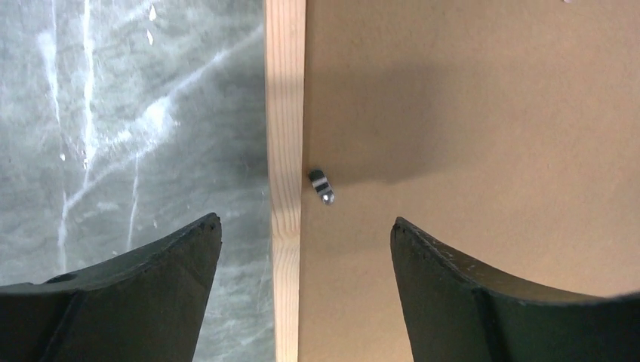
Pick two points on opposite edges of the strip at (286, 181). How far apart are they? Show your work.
Actual size ~ 1.5 cm
Edge pixels: (269, 181), (301, 181)
Apparent size = 301 - 269 = 32 px
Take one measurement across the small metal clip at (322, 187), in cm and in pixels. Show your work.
Actual size ~ 2.1 cm
Edge pixels: (313, 169), (330, 204)
Apparent size = sqrt((330 - 313)**2 + (204 - 169)**2) = 39 px
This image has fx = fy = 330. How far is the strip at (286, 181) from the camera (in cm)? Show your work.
Depth = focal length * actual size / apparent size = 330 * 1.5 / 32 = 15.5 cm
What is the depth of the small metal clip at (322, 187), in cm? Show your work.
Depth = focal length * actual size / apparent size = 330 * 2.1 / 39 = 17.8 cm
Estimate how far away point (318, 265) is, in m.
0.195
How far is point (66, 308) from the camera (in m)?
0.057
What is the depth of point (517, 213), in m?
0.203
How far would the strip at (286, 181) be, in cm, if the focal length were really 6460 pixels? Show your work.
Depth = focal length * actual size / apparent size = 6460 * 1.5 / 32 = 302.8 cm
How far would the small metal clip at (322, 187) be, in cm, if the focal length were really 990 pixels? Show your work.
Depth = focal length * actual size / apparent size = 990 * 2.1 / 39 = 53.3 cm
